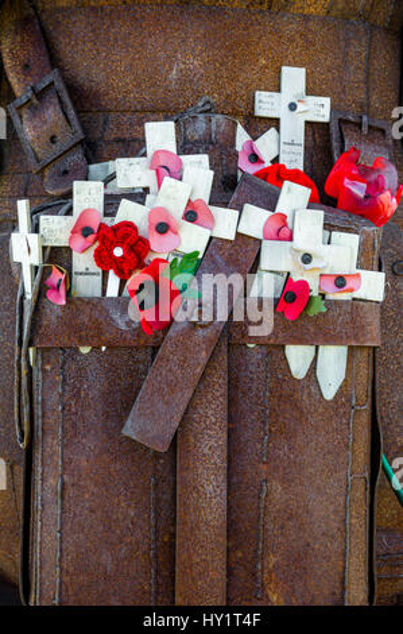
**Question:** Where along the depth axis is the metal buckle at x=37, y=101, counting from the camera?
**Answer:** 33.2 inches

**Question:** Find the depth of pixel x=361, y=65.
**Answer:** 35.3 inches

**Question:** Find the distance between pixel x=231, y=87 and the camera.
**Answer:** 34.0 inches

**Question:** What depth does the camera see pixel x=275, y=529 at?
**Answer:** 30.9 inches

